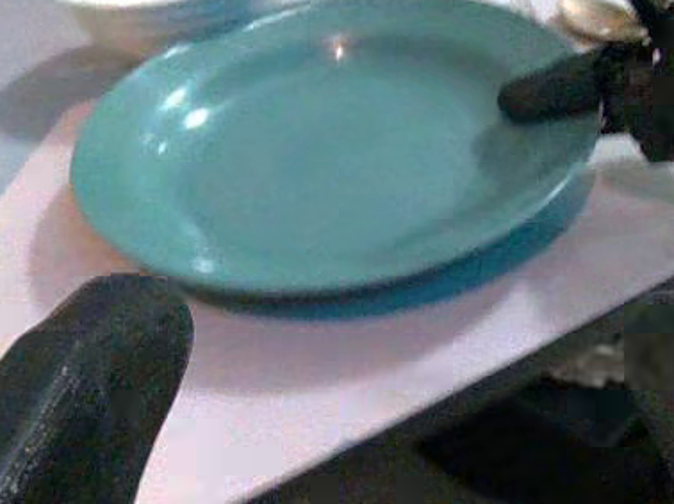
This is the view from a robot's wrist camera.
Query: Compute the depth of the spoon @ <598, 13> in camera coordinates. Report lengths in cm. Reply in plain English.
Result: From where the picture was taken, the spoon @ <598, 13> is about 43.4 centimeters away.
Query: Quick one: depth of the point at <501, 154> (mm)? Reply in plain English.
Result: The camera sees the point at <501, 154> at a depth of 322 millimeters.
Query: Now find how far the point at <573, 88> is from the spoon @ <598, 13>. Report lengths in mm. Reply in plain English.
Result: Straight-line distance, the spoon @ <598, 13> to the point at <573, 88>: 171 millimeters.
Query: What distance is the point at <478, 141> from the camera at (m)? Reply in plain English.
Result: Seen from the camera, the point at <478, 141> lies at a depth of 0.335 meters.
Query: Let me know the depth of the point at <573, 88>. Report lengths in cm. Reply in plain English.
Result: The point at <573, 88> is at a depth of 29.4 centimeters.
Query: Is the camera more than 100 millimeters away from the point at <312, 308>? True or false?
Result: true
